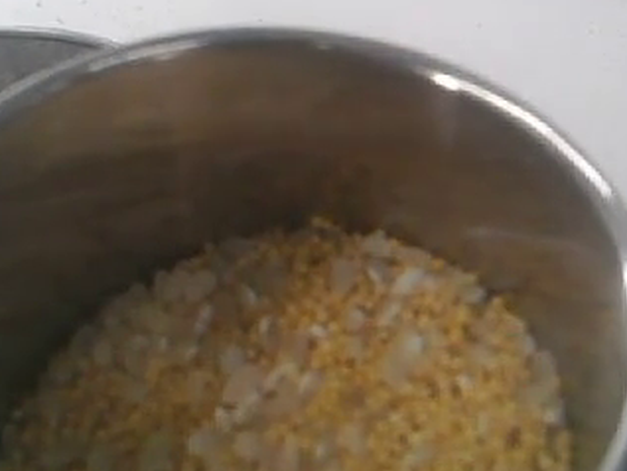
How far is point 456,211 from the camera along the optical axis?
4.45 inches

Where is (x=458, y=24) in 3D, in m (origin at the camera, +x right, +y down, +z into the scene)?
(0.076, -0.110, 0.502)

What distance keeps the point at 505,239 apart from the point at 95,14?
46.3 centimetres

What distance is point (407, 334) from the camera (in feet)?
0.354

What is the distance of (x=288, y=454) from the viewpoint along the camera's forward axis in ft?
0.296

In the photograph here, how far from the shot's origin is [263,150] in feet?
0.382

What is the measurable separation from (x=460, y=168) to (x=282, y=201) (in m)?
0.024

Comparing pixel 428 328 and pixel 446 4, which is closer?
pixel 428 328

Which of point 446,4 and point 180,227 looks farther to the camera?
point 446,4

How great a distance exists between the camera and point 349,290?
0.373ft

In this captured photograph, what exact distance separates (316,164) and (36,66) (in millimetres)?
335

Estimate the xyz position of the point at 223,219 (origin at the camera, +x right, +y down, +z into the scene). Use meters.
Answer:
(-0.011, -0.002, 0.121)

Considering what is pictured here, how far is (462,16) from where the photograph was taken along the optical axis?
0.509 m

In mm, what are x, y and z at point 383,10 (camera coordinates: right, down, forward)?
(38, -121, 517)

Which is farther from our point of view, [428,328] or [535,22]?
[535,22]

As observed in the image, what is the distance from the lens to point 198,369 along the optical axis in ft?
0.343

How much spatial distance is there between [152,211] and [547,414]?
0.163 ft

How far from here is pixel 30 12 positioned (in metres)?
0.537

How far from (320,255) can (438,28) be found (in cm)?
40.2

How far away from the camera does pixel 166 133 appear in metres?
0.111

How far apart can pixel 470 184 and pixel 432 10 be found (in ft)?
1.387
